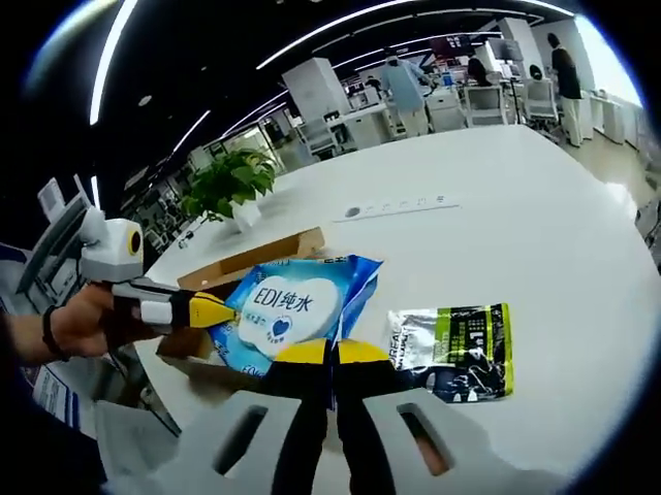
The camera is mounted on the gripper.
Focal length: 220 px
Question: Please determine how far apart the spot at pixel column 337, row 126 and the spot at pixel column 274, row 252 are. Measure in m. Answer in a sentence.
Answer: In the real scene, the spot at pixel column 337, row 126 and the spot at pixel column 274, row 252 are separated by 3.254 m, point to point.

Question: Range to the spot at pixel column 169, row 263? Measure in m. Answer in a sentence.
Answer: The camera sees the spot at pixel column 169, row 263 at a depth of 1.007 m.

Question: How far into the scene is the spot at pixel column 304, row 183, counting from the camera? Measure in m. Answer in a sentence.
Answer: The spot at pixel column 304, row 183 has a depth from the camera of 0.912 m.

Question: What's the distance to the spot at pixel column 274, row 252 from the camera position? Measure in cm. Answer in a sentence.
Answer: Along the camera's viewing axis, the spot at pixel column 274, row 252 is 47.0 cm out.

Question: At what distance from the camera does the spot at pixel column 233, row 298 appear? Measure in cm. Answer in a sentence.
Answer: In camera coordinates, the spot at pixel column 233, row 298 has a depth of 20.8 cm.

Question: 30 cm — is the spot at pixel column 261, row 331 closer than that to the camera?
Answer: Yes

